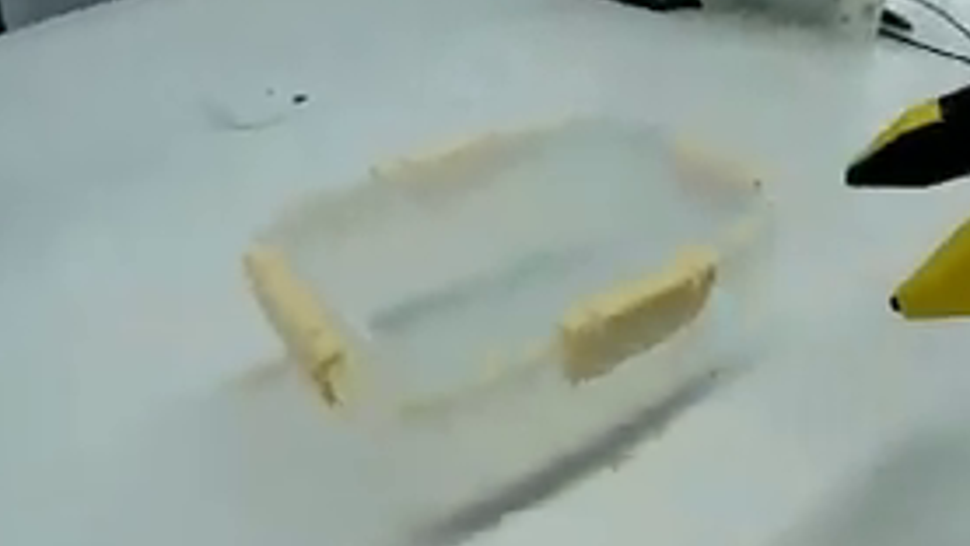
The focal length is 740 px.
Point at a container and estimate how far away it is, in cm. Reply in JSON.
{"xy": [520, 288], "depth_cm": 33.5}
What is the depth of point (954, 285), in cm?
16.9
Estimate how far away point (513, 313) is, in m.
0.323
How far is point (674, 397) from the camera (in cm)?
27.8
